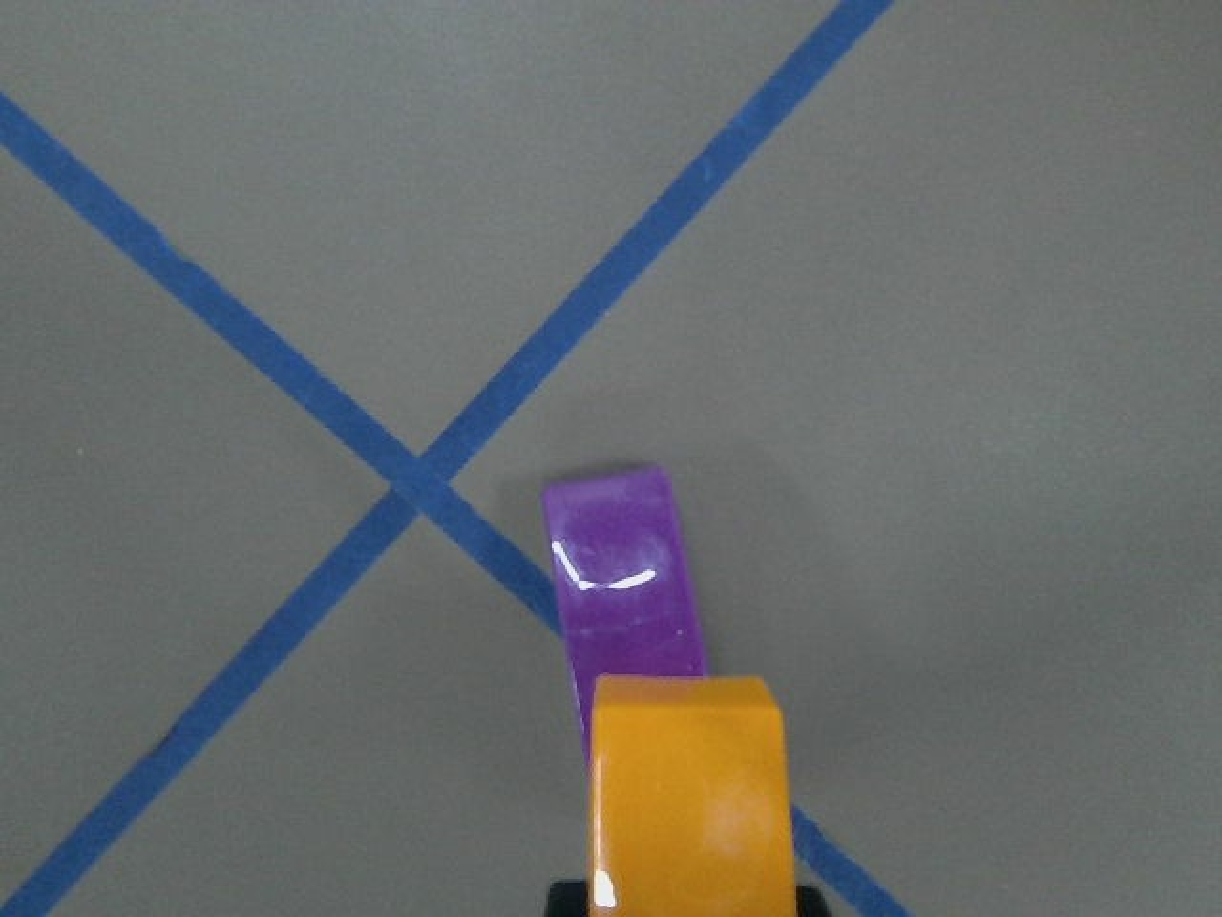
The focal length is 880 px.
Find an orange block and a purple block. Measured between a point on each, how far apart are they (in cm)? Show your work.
Orange block: pixel (690, 784), depth ≈ 13.9 cm
Purple block: pixel (625, 602), depth ≈ 20.4 cm
Difference across the image ≈ 2.0 cm
Depth difference = 20.4 - 13.9 = 6.5 cm
Straight-line distance = √(difference across the image² + depth difference²) = √(2.0² + 6.5²) = 6.8 cm
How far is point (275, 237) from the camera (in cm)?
22.3
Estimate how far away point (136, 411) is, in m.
0.224
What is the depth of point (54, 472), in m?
0.224
